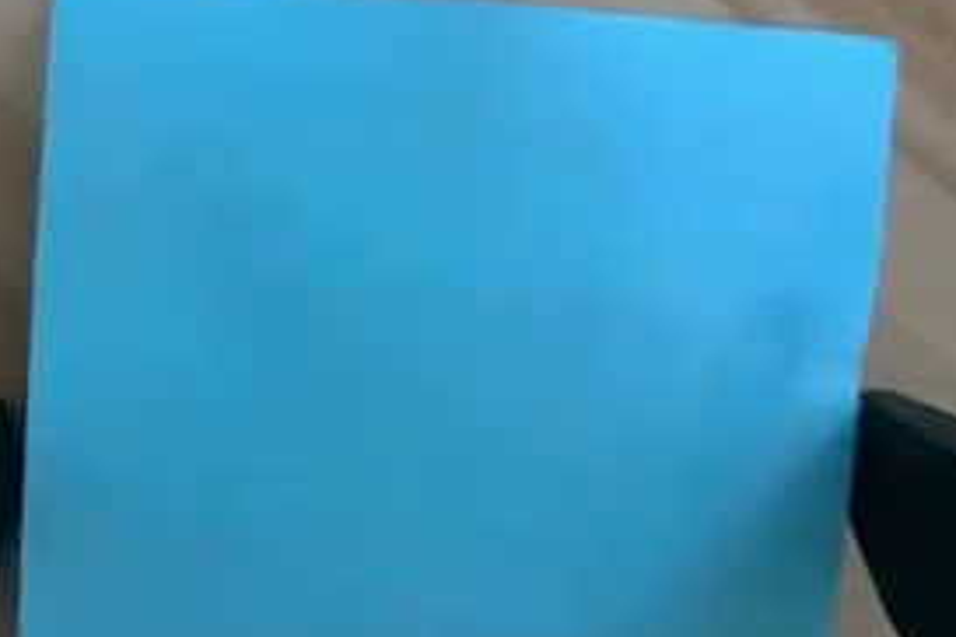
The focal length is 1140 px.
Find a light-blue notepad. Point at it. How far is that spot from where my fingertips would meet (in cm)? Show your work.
Where the fingertips would meet: at (437, 443), depth ~ 10.9 cm
Light-blue notepad: at (460, 239), depth ~ 10.1 cm
Ahead = object depth - fingertip depth = 10.1 - 10.9 = -0.8 cm
Right of the fingertips ~ 0.1 cm
Down from the fingertips ~ -1.9 cm
Distance = sqrt(ahead**2 + right**2 + down**2) = sqrt((-0.8)**2 + 0.1**2 + (-1.9)**2) = 2.1 cm
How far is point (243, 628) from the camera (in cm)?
10.3
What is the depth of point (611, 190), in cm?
10.2
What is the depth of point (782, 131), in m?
0.102
